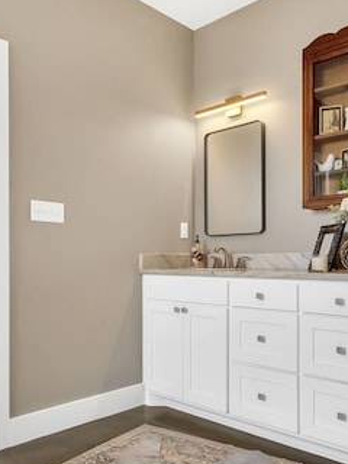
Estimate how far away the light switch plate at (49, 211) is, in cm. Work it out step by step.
Opposite edges: (30, 210), (64, 213)
Physical size ≈ 20.2 cm
Apparent size = √((64 - 30)² + (213 - 210)²) = 34 px
Focal length ≈ 460 px
Distance from the camera = focal length · physical size / apparent size = 460 · 20.2 / 34 = 273.3 cm
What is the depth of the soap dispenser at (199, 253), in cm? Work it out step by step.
Opposite edges: (197, 234), (197, 267)
Physical size ≈ 24.7 cm
Apparent size = 267 - 234 = 33 px
Distance from the camera = focal length · physical size / apparent size = 460 · 24.7 / 33 = 344.3 cm
